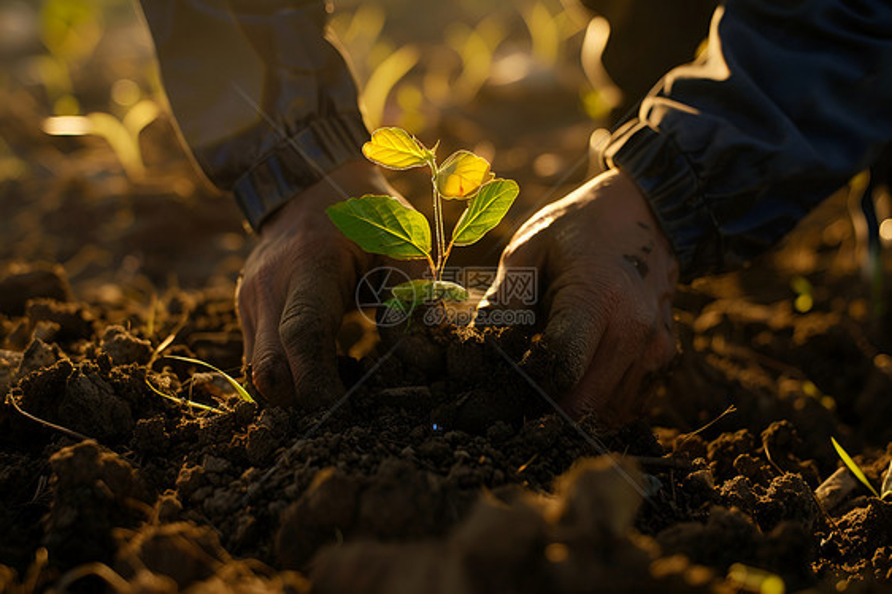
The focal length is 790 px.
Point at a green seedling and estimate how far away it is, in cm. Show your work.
Location: (415, 226)
Edge pixels: (386, 304), (475, 154)
Apparent size = sqrt((475 - 386)^2 + (304 - 154)^2) = 174 px
Physical size: about 9.5 cm
Depth = focal length * physical size / apparent size = 790 * 9.5 / 174 = 43.1 cm
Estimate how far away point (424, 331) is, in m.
0.465
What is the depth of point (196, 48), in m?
0.610
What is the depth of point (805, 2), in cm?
51.4
